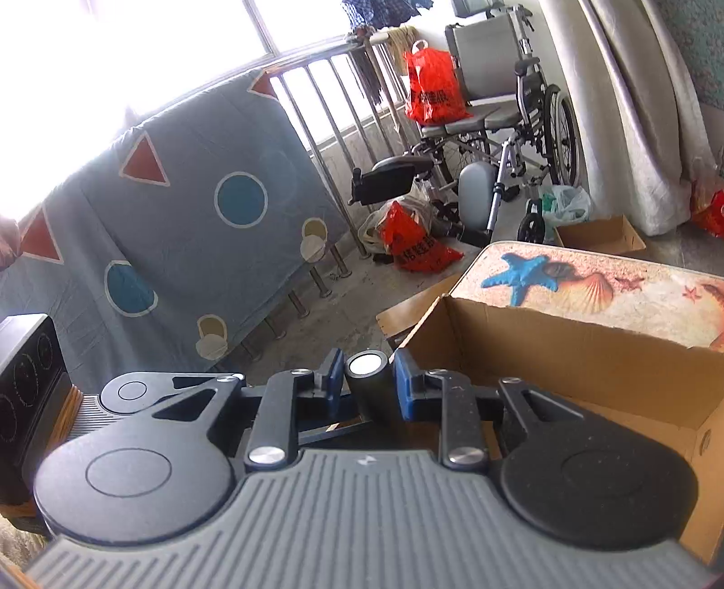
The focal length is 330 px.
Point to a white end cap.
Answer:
(364, 364)

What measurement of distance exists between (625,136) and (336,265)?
1398 millimetres

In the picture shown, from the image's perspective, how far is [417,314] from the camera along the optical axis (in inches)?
38.12

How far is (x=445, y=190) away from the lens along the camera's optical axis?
148.0cm

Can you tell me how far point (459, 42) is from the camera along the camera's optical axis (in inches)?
53.57

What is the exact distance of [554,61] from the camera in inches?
44.70

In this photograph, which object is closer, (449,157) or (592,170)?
(592,170)

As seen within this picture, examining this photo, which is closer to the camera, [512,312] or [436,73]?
[512,312]

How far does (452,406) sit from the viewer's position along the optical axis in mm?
75

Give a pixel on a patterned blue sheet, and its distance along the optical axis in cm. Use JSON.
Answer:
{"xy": [181, 217], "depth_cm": 109.3}

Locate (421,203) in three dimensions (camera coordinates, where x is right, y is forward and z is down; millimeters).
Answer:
(250, 1518, -335)

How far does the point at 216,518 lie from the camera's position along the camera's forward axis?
0.118ft

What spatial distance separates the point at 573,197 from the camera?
3.643ft

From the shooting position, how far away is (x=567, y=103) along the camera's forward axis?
1164 millimetres

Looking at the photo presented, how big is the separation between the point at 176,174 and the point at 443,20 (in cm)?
157.2

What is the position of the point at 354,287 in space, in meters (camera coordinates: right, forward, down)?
(-0.058, 1.557, 0.048)

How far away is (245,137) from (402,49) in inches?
44.30

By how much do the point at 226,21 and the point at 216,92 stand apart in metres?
0.549

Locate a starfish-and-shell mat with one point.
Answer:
(588,281)

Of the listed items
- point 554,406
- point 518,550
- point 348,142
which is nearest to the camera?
point 518,550
